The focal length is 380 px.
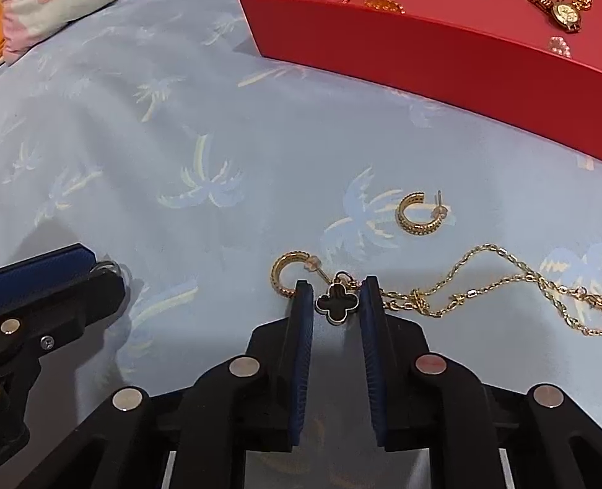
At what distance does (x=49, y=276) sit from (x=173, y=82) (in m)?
0.160

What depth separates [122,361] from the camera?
13.1cm

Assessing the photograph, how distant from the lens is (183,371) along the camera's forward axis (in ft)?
0.415

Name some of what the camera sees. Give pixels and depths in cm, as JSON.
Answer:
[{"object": "red tray", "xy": [458, 74], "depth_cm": 15.5}, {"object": "black clover pendant", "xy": [335, 306], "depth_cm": 12.9}]

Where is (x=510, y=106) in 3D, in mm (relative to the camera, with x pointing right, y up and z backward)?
(97, 63, -151)

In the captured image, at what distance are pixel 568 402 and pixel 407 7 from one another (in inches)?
10.32

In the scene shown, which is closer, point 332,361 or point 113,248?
point 332,361

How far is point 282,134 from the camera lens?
0.596 feet

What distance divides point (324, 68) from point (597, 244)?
6.79 inches

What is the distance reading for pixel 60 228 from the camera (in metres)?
0.176

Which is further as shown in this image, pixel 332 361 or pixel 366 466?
pixel 332 361

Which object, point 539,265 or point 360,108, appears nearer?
point 539,265

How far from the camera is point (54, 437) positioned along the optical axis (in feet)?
0.381

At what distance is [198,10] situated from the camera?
0.303 m

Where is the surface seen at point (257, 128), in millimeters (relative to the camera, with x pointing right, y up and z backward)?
(-23, 58, -188)

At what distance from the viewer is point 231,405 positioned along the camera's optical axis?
0.071 metres

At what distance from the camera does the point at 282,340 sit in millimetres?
95

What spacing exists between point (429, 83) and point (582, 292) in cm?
12.2
